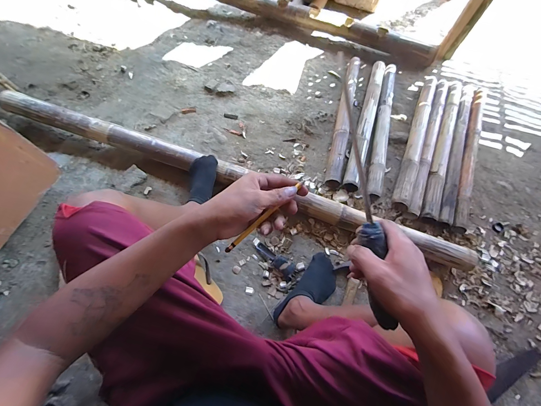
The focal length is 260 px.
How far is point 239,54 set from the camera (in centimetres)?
117.7

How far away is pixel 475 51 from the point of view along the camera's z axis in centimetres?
125.0

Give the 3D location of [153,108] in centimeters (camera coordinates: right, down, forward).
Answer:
(-47.1, -38.2, 104.8)

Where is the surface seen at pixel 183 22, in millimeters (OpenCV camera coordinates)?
(-433, -901, 1303)

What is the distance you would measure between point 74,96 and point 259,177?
3.713ft

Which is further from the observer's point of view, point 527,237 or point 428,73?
point 428,73

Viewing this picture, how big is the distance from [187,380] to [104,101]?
1102mm

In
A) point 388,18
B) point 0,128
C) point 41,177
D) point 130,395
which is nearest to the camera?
point 130,395

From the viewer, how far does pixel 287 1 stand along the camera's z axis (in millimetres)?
1203

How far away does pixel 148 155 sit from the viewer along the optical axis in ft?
2.857

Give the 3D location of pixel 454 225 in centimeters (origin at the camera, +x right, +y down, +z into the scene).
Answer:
(59.7, 7.2, 84.9)

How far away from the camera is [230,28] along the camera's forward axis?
125.4 cm

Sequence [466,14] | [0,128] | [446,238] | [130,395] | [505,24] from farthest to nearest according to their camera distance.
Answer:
[505,24]
[466,14]
[446,238]
[0,128]
[130,395]

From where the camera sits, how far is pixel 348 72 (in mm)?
1108

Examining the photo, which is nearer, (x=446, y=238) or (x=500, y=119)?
(x=446, y=238)

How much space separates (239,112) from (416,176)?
69.7 cm

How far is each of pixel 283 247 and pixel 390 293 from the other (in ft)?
1.901

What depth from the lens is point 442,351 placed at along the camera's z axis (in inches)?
9.38

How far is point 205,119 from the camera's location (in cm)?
103.1

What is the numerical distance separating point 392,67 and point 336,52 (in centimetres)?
26.2

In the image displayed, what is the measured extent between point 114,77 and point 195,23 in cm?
49.5

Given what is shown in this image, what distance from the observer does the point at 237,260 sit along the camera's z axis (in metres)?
0.804

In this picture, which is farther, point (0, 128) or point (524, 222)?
point (524, 222)
